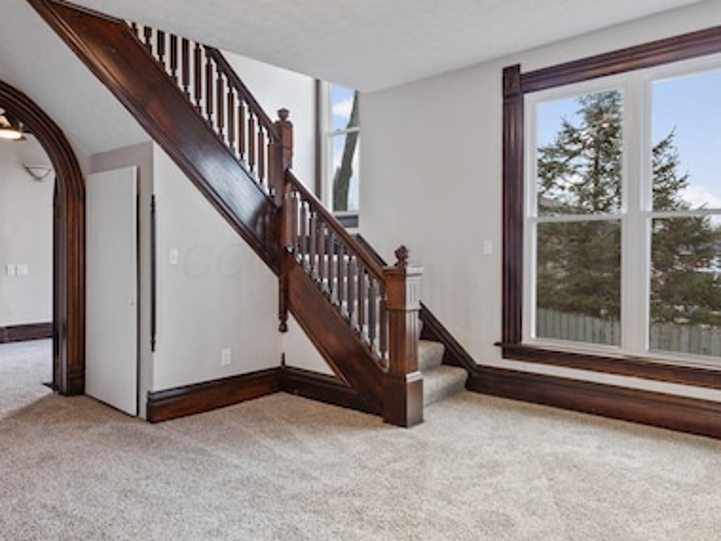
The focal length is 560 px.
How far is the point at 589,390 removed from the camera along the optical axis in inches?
176

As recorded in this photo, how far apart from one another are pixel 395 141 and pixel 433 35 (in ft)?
4.61

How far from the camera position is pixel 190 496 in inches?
110

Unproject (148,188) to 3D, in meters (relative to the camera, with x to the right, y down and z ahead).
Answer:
(-1.56, -0.60, 3.99)

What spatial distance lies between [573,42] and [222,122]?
2824 mm

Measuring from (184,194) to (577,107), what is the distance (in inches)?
124

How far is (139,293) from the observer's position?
4034 millimetres

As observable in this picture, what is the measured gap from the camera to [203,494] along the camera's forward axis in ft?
9.26

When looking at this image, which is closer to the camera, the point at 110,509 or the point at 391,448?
the point at 110,509

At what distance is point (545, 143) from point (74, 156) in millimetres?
3942

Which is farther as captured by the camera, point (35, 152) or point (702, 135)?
point (35, 152)

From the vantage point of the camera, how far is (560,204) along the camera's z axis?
4.72 metres

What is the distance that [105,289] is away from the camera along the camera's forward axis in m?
4.35

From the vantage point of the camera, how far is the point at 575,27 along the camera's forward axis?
13.9 ft

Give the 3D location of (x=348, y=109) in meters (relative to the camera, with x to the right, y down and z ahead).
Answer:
(-0.18, -2.00, 6.96)

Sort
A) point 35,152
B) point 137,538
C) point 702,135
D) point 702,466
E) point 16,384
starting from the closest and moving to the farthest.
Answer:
point 137,538 < point 702,466 < point 702,135 < point 16,384 < point 35,152

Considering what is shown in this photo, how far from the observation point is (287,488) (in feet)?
9.62

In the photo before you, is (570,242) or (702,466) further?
(570,242)

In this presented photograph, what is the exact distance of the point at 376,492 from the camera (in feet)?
9.61

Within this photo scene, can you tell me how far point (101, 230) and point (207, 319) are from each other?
114 centimetres

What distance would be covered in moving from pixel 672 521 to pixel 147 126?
3862 mm

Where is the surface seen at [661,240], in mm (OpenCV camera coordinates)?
(2123, -223, 4282)

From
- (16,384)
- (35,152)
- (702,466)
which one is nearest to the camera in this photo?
(702,466)
